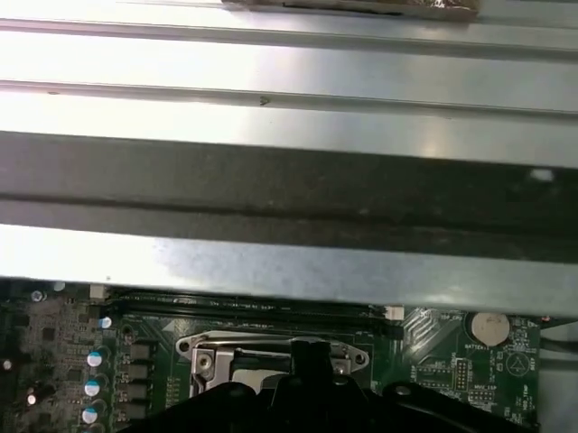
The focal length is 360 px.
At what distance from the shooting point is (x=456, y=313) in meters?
0.191

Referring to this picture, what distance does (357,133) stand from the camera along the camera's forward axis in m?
0.220

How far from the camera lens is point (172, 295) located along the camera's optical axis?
0.191 meters

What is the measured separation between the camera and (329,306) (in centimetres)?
18.8

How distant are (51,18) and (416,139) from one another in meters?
0.241

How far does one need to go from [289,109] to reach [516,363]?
0.192m

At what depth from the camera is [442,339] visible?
190 millimetres

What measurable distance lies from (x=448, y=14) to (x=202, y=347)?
24.4 centimetres

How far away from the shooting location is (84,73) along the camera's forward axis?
0.724ft

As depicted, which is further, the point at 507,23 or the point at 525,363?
the point at 507,23

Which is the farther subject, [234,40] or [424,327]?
[234,40]

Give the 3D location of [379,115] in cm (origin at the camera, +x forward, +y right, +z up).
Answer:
(22.1, 5.7, 6.5)

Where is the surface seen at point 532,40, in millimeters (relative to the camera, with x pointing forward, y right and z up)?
(223, 155, 114)

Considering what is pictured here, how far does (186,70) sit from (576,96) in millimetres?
244

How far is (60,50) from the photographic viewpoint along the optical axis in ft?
0.728

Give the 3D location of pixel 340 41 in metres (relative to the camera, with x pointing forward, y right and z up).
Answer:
(0.225, 0.034, 0.113)

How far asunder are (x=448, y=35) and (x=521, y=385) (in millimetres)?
209

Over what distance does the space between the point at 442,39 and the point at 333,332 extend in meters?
0.191

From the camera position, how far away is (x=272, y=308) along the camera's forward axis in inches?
7.32

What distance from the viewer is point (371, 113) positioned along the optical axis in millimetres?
222

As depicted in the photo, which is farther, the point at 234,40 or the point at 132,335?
the point at 234,40
